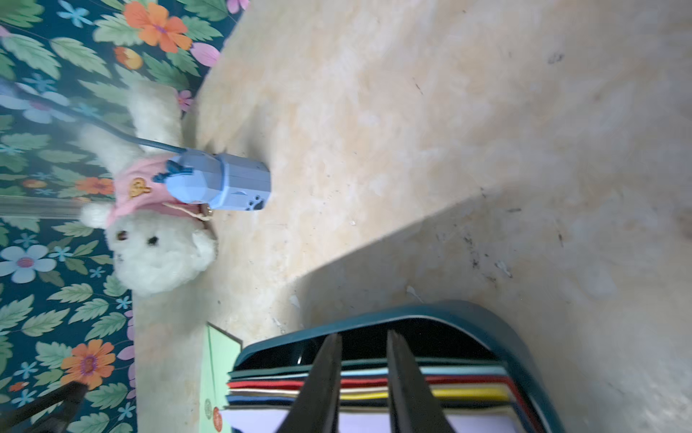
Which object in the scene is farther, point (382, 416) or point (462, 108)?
point (462, 108)

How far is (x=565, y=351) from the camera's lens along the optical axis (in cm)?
13.4

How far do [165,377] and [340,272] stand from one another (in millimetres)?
513

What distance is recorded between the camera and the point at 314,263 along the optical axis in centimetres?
25.3

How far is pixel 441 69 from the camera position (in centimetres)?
18.5

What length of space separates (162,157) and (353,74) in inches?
13.91

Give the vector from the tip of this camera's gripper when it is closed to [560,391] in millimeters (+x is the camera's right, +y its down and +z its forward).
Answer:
(112, 43, 39)

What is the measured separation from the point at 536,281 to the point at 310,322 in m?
0.201

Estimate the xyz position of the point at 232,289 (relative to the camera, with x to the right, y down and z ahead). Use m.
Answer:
(-0.180, 0.105, 0.349)

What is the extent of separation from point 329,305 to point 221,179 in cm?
17.0

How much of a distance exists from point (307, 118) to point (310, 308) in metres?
0.193

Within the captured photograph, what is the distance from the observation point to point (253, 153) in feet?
1.098

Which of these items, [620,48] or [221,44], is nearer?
[620,48]

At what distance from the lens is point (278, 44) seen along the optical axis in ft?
1.037

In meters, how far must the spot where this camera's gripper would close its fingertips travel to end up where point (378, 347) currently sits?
0.078

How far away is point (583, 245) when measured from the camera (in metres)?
0.132

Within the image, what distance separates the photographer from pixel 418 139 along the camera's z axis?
19.3 centimetres

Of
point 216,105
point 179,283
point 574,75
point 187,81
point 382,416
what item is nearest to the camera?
point 382,416

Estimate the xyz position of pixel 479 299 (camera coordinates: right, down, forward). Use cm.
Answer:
(8.1, 5.5, 16.1)

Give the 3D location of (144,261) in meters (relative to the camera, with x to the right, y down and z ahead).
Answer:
(-0.291, 0.065, 0.330)

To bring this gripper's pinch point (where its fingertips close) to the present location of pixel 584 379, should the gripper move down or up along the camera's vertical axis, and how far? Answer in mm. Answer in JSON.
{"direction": "down", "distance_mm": 34}

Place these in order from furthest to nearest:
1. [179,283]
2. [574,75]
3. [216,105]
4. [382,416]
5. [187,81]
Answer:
[187,81] > [216,105] > [179,283] > [574,75] > [382,416]

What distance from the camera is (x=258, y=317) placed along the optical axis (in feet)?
1.010

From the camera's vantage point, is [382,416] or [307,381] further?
[382,416]

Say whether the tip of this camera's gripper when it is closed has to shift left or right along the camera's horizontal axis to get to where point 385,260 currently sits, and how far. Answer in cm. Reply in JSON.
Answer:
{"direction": "right", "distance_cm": 2.3}

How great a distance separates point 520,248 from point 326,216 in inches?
6.45

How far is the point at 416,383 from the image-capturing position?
64 mm
